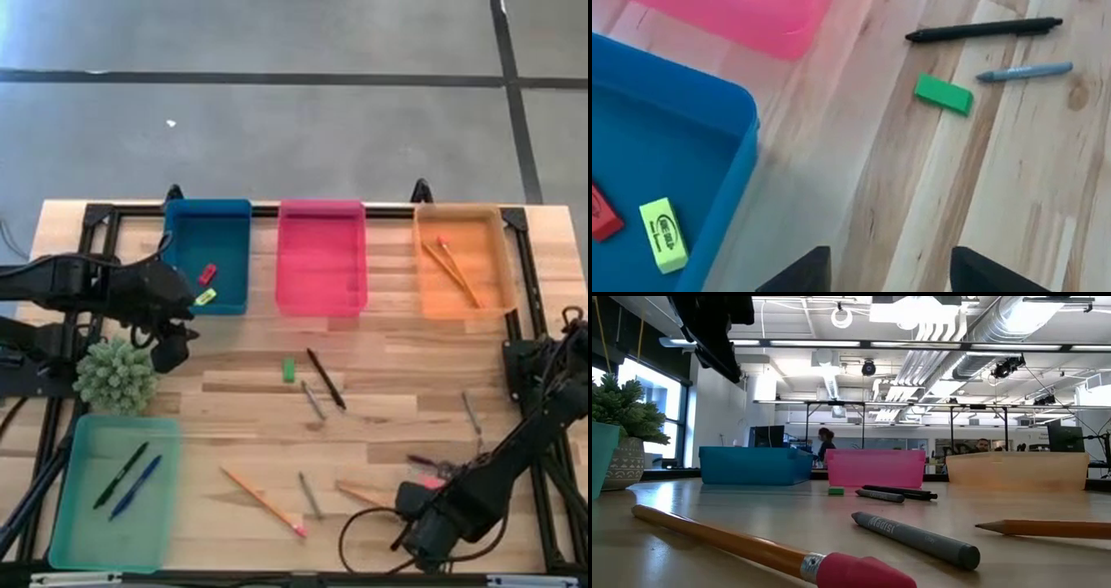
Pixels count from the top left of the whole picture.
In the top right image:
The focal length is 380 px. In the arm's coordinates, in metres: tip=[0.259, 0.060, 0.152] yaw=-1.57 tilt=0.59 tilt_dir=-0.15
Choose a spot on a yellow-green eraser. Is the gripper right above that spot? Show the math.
Yellow-green eraser: pixel (662, 234)
Going straight down, the gripper lands at: (854, 281)
Error right in the picture: about -0.133 m
Error up in the picture: about 0.030 m
Picture right, in the arm's axes = (cos(yaw), sin(yaw)) = (cos(-1.57), sin(-1.57)) = (0.001, -1.000)
Picture up, in the arm's axes = (-sin(yaw), cos(yaw)) = (1.000, 0.001)
Move = error right * picture right + error up * picture up = -0.133 * (0.001, -1.000) + 0.030 * (1.000, 0.001) = (0.030, 0.133) m
Goal = tip + move = (0.259, 0.060) + (0.030, 0.133) = (0.289, 0.193) m
Length of the move = sqrt(0.030^2 + 0.133^2) = 0.136 m
Lined up (within 0.02 m)? 0.136 >= 0.02, so no
